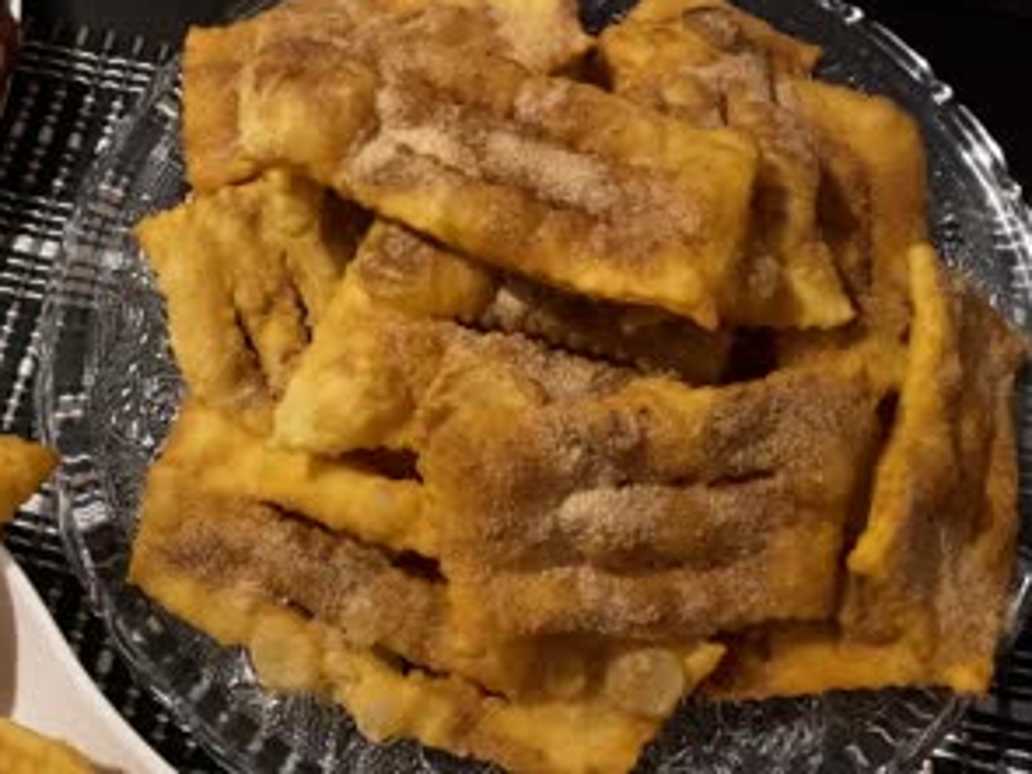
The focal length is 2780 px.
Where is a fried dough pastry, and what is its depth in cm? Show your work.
Position in the image: (519, 169)
Endpoints: (246, 92), (743, 236)
Span in the image = √((743 − 246)² + (236 − 92)²) = 517 px
Physical span ≈ 13.5 cm
Distance from the camera = focal length × physical span ÷ span in the image = 2780 × 13.5 ÷ 517 = 72.6 cm
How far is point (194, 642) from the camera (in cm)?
77.2
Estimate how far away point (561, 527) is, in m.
0.713
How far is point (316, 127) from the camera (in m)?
0.728
